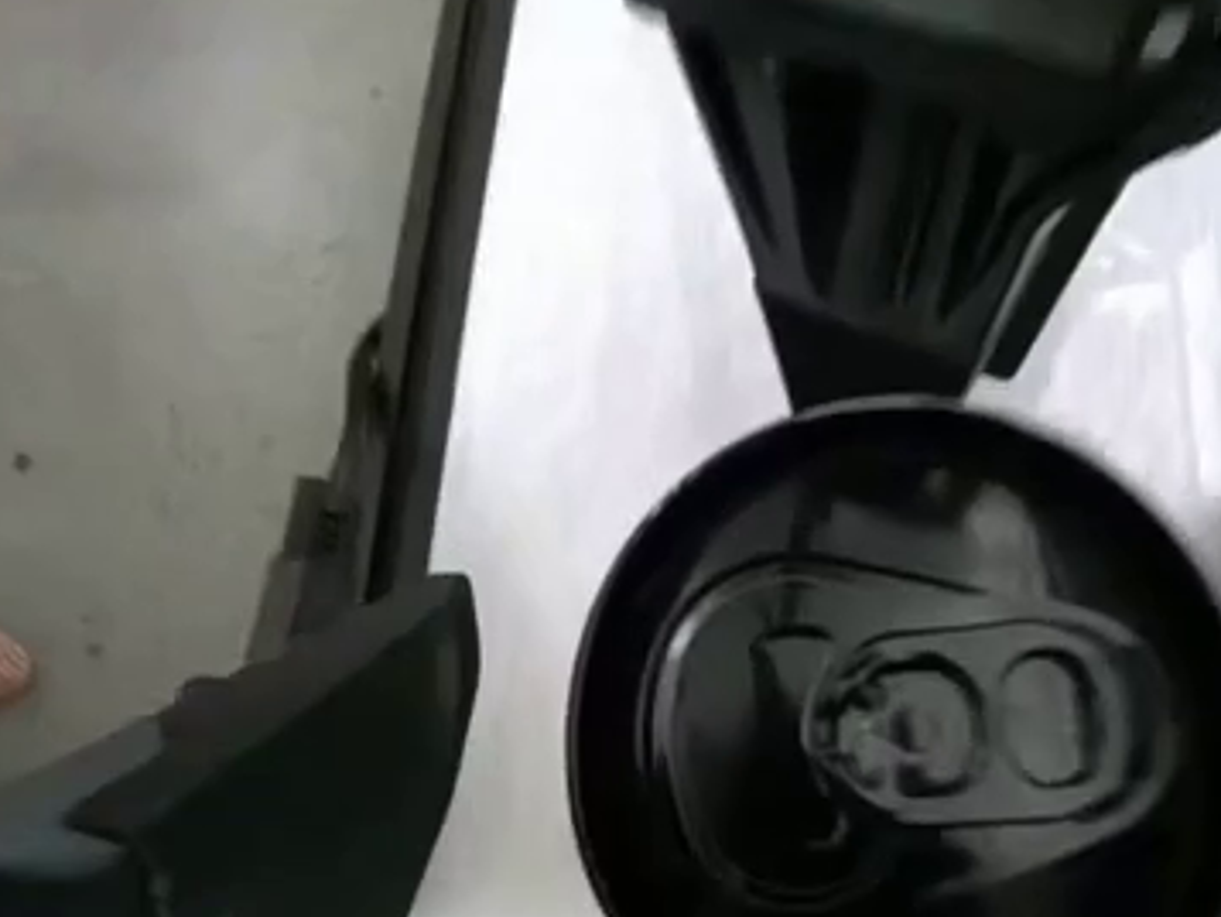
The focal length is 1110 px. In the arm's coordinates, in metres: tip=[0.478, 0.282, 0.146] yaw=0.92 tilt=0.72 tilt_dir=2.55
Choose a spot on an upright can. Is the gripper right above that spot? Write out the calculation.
Upright can: pixel (918, 709)
Going straight down, the gripper lands at: (877, 644)
Error right in the image ≈ 0.002 m
Error up in the image ≈ -0.010 m
Image right, in the arm's axes = (cos(yaw), sin(yaw)) = (cos(0.92), sin(0.92)) = (0.606, 0.796)
Image up, in the arm's axes = (-sin(yaw), cos(yaw)) = (-0.796, 0.606)
Move = error right × image right + error up × image up = 0.002 × (0.606, 0.796) + (-0.010) × (-0.796, 0.606) = (0.009, -0.004) m
Target = tip + move = (0.478, 0.282) + (0.009, -0.004) = (0.487, 0.278) m
Distance to move = √(0.009² + (-0.004)²) = 0.010 m
Lined up (within 0.02 m)? 0.010 < 0.02, so yes
